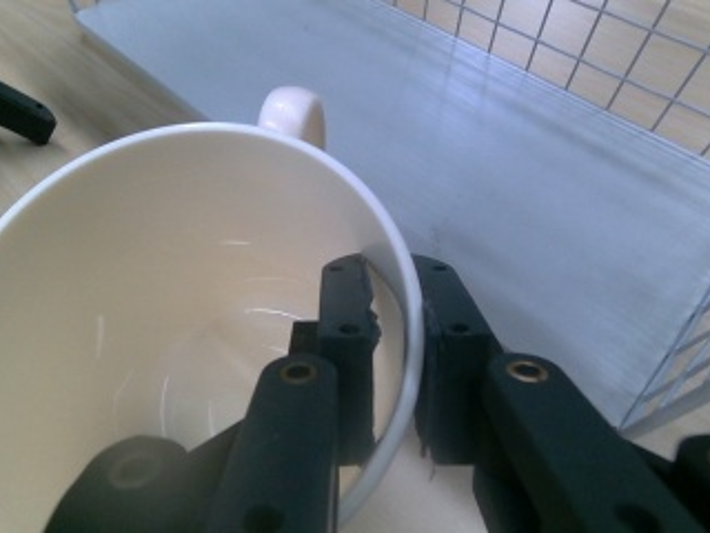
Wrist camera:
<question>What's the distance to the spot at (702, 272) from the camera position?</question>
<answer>209mm.</answer>
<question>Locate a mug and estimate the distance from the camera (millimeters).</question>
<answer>(147, 334), 167mm</answer>
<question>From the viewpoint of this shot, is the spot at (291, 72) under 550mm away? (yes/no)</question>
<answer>Yes.</answer>
